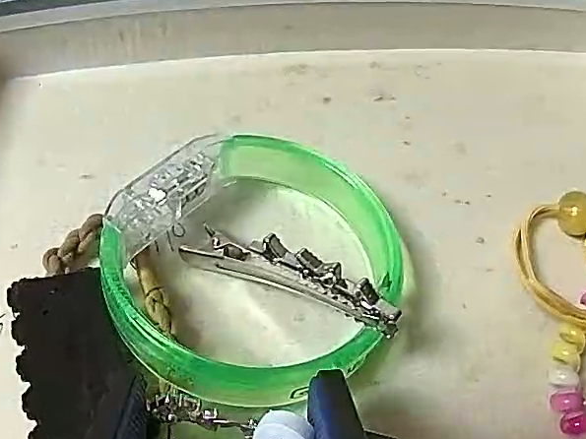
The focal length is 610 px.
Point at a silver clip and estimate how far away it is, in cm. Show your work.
Location: (272, 263)
Opposite edges: (211, 241), (400, 310)
Size in pixels = sqrt((400 - 211)^2 + (310 - 241)^2) = 201 px
Actual size: about 5.2 cm
Distance = focal length * actual size / size in pixels = 610 * 5.2 / 201 = 15.8 cm
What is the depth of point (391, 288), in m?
0.148
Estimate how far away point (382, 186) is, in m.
0.185
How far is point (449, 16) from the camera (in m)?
0.216
